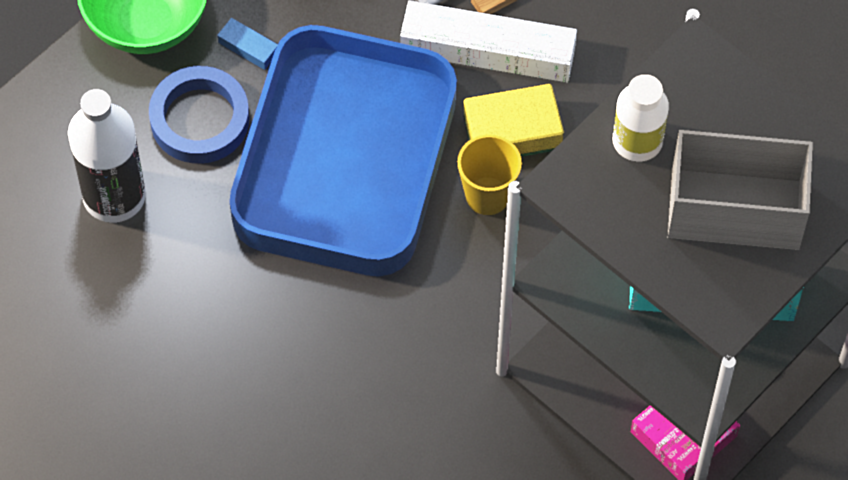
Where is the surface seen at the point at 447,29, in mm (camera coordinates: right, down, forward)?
(25, -228, 3121)

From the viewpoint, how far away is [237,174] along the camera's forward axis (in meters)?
3.040

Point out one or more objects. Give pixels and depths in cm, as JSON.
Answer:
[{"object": "box", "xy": [491, 41], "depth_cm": 311.5}]

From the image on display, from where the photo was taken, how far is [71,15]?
162.89 inches

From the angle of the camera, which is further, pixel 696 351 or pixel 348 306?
pixel 348 306

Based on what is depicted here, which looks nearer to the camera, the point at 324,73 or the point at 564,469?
the point at 564,469

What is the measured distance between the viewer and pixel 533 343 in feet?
9.809

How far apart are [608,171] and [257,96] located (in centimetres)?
62.4

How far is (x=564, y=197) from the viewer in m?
2.608

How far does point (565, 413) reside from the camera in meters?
2.955

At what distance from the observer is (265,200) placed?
10.071 feet

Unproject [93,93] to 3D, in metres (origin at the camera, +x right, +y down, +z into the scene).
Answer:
(-0.333, -0.148, 2.899)

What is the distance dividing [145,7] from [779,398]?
2.692 feet

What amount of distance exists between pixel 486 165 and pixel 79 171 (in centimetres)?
43.1

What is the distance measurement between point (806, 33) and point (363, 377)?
0.636 meters

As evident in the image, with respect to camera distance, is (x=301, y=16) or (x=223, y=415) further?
(x=301, y=16)

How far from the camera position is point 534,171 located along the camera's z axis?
2620 millimetres

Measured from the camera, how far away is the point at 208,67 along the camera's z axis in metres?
3.117
